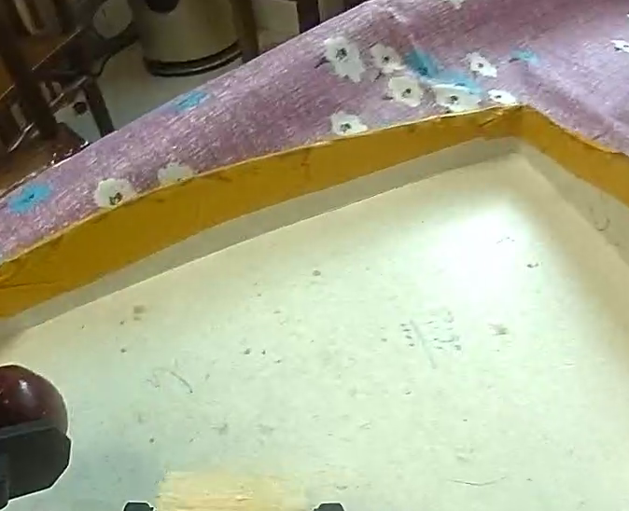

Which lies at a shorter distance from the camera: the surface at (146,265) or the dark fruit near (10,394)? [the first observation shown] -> the dark fruit near (10,394)
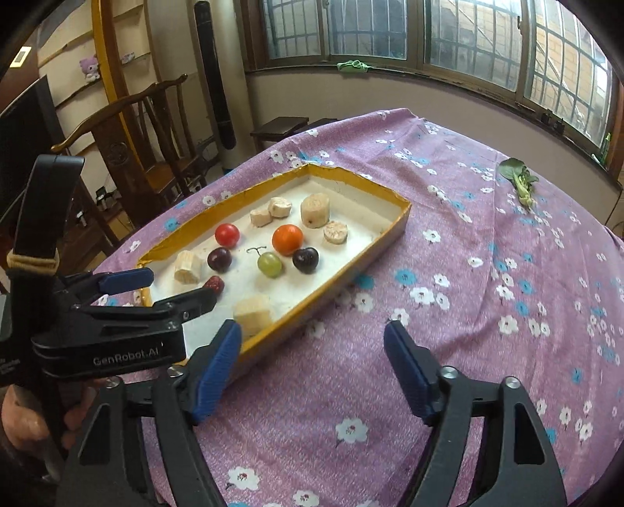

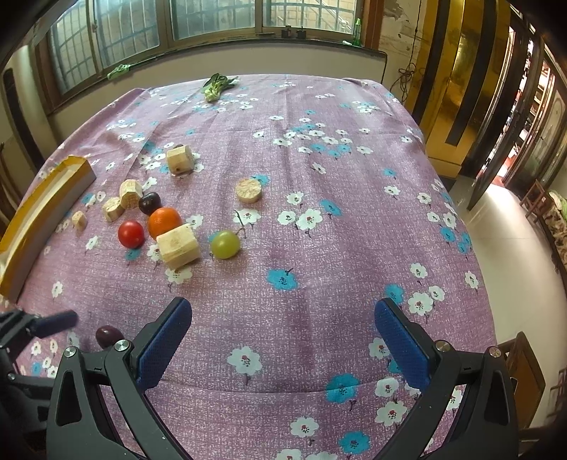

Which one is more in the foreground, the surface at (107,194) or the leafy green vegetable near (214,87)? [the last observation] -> the surface at (107,194)
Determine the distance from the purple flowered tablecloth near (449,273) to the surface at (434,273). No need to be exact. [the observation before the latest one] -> approx. 19 millimetres
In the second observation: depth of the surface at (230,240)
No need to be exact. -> approx. 276 millimetres
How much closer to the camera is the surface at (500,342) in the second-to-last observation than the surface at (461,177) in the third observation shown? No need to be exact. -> 1062 millimetres
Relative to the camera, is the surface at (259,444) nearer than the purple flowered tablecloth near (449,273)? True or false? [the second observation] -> true
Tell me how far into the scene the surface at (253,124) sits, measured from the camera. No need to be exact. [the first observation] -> approx. 277 millimetres
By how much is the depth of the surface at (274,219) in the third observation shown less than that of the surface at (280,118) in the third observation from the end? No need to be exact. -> 65 millimetres
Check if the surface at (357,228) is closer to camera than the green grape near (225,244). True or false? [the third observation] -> false
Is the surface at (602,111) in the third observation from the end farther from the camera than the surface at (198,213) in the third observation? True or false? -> true
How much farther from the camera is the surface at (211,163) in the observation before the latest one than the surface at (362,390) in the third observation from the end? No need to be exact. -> 1824 millimetres
